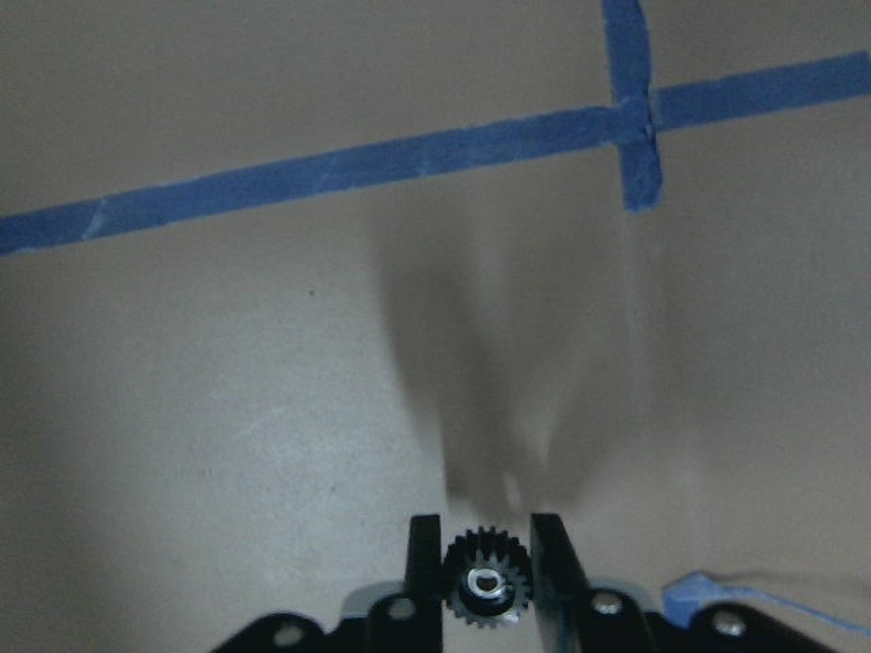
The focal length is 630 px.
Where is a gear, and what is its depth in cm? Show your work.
Location: (487, 567)
Edges: (484, 529), (492, 625)
Size in pixels = sqrt((492 - 484)^2 + (625 - 529)^2) = 96 px
Actual size ≈ 2.0 cm
Distance from the camera = focal length * actual size / size in pixels = 630 * 2.0 / 96 = 13.1 cm
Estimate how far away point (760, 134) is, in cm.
15.2
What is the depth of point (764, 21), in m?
0.147
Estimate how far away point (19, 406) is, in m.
0.178
